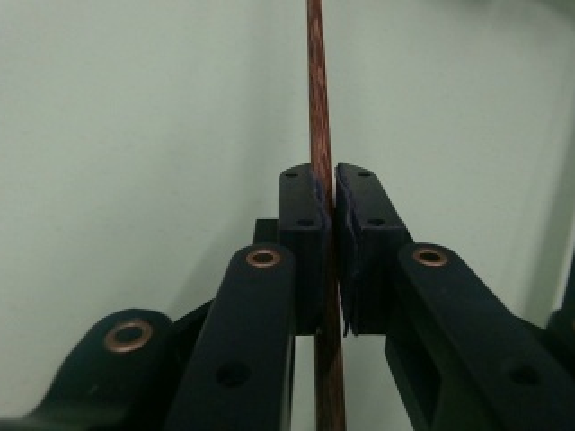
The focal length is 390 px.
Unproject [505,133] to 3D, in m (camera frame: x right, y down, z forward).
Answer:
(0.102, -0.038, 0.179)

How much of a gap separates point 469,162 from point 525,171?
0.027 m

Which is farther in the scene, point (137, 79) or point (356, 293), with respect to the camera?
point (137, 79)

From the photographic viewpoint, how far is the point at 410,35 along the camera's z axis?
7.87 inches

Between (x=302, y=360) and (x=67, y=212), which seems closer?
(x=302, y=360)

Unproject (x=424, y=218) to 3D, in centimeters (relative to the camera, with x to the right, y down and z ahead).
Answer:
(5.5, 0.1, 15.4)

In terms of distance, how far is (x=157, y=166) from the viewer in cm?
14.9

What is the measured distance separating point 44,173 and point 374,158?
0.413 feet

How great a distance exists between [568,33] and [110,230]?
0.263 meters

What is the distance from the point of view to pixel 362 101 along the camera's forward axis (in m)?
0.176

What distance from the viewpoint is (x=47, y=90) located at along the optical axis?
15.7 centimetres

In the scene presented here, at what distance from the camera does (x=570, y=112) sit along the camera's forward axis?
0.190 metres

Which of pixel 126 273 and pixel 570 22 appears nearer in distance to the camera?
pixel 126 273

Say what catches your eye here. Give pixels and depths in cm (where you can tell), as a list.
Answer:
- tray (101, 135): 15.2 cm
- chopstick (315, 81)

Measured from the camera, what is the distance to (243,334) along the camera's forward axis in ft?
0.189

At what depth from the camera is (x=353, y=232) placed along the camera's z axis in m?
0.085

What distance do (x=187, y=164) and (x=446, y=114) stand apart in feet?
0.390

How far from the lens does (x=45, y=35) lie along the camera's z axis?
168 millimetres
